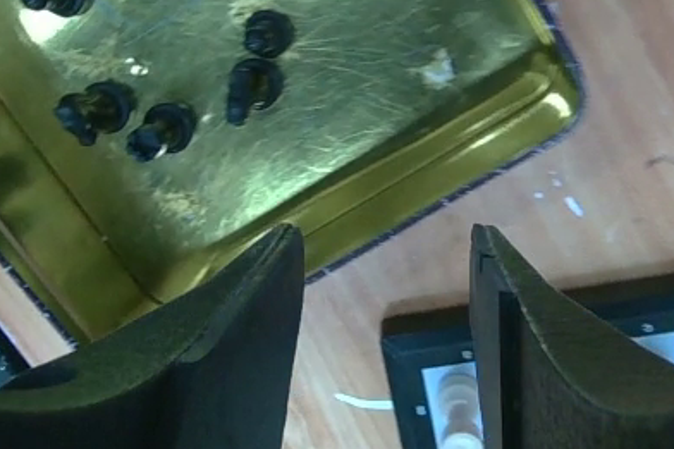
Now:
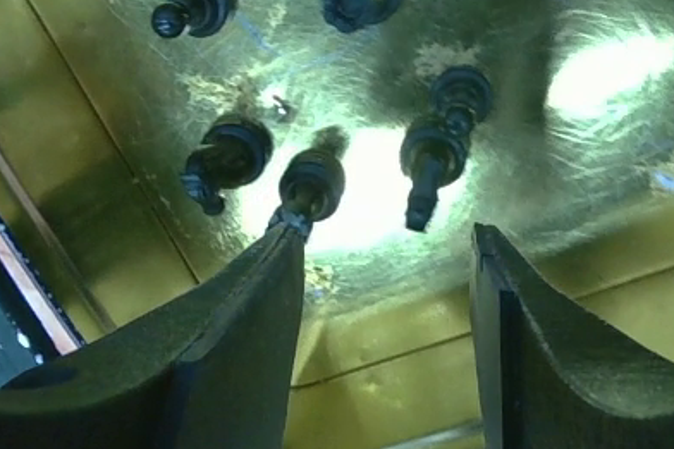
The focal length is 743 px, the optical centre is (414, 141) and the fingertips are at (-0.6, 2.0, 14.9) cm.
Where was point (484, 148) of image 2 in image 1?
[294, 72]
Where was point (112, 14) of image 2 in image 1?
out of view
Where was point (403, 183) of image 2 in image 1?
[234, 109]
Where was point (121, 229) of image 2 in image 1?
[29, 187]
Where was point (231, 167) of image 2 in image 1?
[102, 113]
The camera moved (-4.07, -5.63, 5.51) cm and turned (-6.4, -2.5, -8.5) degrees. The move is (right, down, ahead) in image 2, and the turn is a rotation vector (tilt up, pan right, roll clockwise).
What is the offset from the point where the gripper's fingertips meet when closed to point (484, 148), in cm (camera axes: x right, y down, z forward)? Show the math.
In image 1: (294, 72)
Lens distortion: small
With the camera's turn undone = (294, 72) rotated by (6.4, 2.5, 8.5) degrees = (343, -27)
Disparity in y = -27 - 148 = -175 px
Pixels from centre = -27 - 141 = -168 px
Depth = (focal length × move down - pixels from centre × move ahead) / disparity = (743 × (-5.63) - (-168) × 5.51) / (-175) = (-4183.09 - (-925.68)) / (-175) = -3257.41 / (-175) = 18.6 cm
Right of the camera = (x - centre x) × depth / focal length = (484 - 414) × 18.6 / 743 = 1.8 cm
Down from the camera = (y - centre y) × depth / focal length = (148 - 141) × 18.6 / 743 = 0.2 cm
Offset = (right, down, depth) - fingertips = (1.8, 0.2, 18.6) - (-0.6, 2.0, 14.9) = (2.4, -1.8, 3.7) cm
Between the fingers? no
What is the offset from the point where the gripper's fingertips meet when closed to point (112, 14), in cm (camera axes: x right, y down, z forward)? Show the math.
In image 1: out of view, so can't triangulate
Estimated depth ≈ 18.6 cm
Right of the camera = (x - centre x) × depth / focal length = (112 - 414) × 18.6 / 743 = -7.6 cm
Down from the camera = (y - centre y) × depth / focal length = (14 - 141) × 18.6 / 743 = -3.2 cm
Offset = (right, down, depth) - fingertips = (-7.6, -3.2, 18.6) - (-0.6, 2.0, 14.9) = (-7.0, -5.2, 3.7) cm
Between the fingers? no
